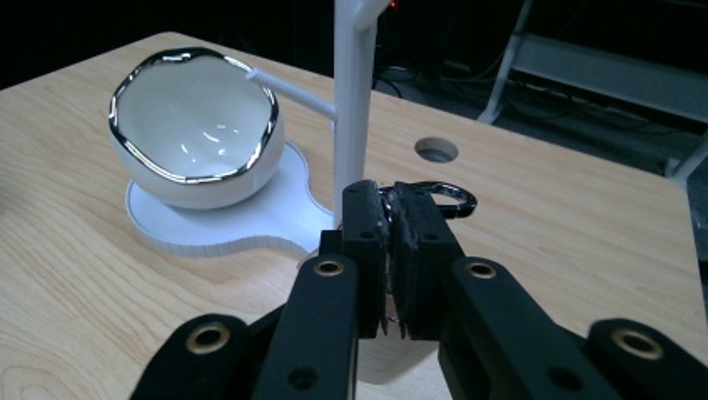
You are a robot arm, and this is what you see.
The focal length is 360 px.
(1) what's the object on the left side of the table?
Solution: a white bowl with a shiny silver rim
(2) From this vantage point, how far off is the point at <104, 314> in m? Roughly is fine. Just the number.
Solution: 0.26
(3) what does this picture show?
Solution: a black robot gripper over a wooden table with a silver-rimmed white bowl and a white stand.
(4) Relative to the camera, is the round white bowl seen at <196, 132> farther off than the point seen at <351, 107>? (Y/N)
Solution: Y
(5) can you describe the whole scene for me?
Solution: a black gripper reaches over a light wooden table, with a shiny metal loop just past its fingertips. to the left, a white bowl with a silver rim sits on the white base of a stand with an upright post. the table has a round hole in it, and the background is dark with part of a grey frame on the right.
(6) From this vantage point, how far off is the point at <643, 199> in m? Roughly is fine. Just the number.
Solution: 0.37
